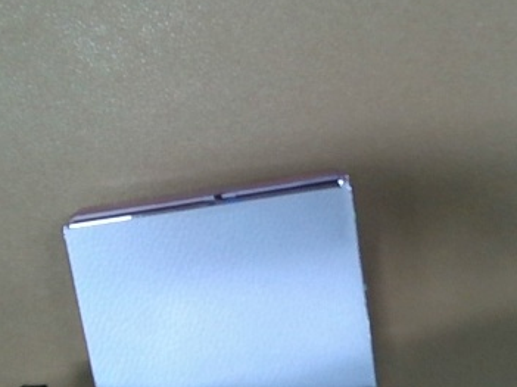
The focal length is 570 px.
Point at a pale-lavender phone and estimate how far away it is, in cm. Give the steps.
Location: (223, 327)
Endpoints: (91, 370), (370, 328)
Span in pixels = sqrt((370 - 91)^2 + (370 - 328)^2) = 282 px
Real span: about 7.1 cm
Distance from the camera = focal length * real span / span in pixels = 570 * 7.1 / 282 = 14.4 cm
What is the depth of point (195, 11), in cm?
15.0
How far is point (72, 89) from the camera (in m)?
0.154
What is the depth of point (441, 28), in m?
0.149
